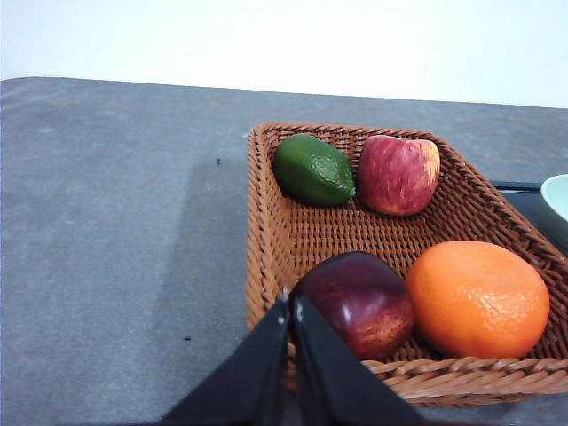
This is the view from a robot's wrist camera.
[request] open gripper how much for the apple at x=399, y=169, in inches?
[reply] 2.6 inches.
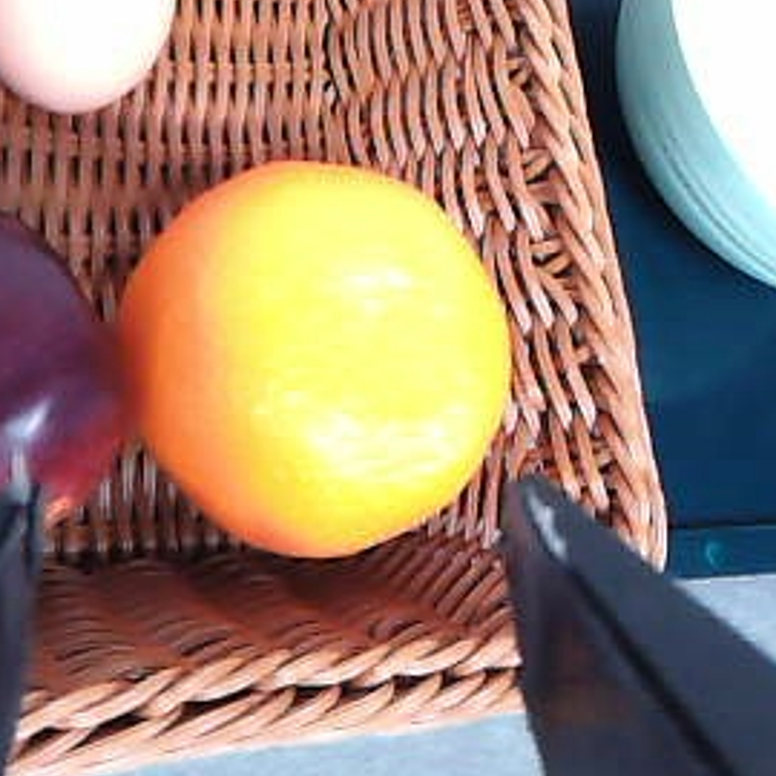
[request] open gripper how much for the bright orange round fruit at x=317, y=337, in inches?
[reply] 2.8 inches.
